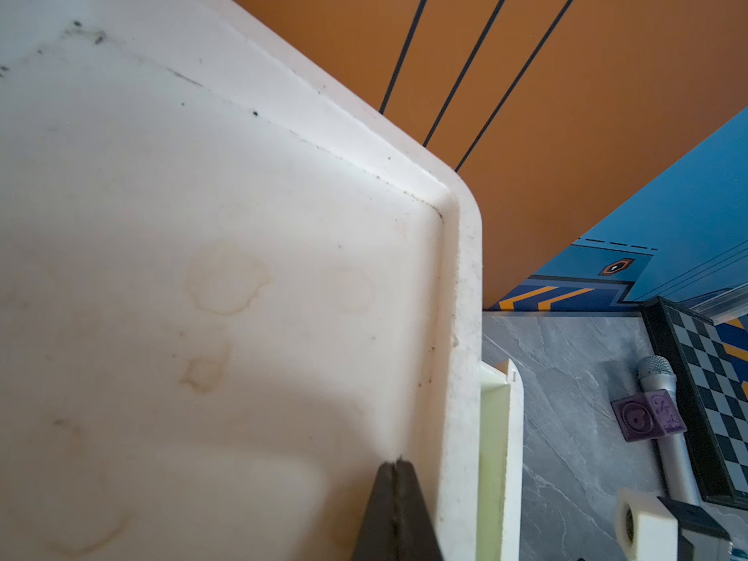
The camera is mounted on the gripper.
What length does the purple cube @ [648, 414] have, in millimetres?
83 millimetres
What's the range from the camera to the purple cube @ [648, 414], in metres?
0.466 metres
